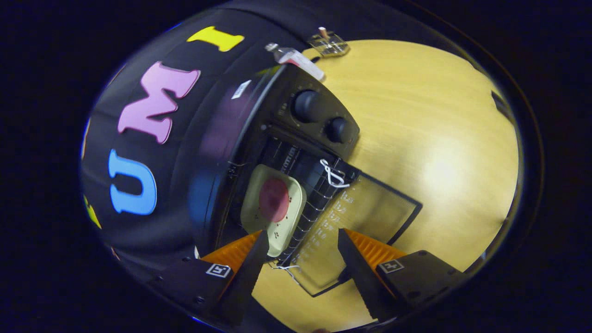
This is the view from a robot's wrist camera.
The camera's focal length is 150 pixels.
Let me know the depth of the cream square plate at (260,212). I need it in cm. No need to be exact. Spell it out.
twenty-six centimetres
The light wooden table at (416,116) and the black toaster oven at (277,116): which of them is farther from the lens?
the light wooden table
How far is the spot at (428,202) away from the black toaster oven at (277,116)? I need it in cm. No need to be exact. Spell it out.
twenty-three centimetres
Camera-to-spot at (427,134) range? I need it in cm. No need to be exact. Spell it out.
seventeen centimetres
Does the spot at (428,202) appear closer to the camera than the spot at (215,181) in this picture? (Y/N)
N
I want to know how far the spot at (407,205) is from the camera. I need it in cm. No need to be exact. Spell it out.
eighteen centimetres
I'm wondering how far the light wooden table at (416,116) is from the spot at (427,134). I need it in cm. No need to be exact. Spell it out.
four centimetres
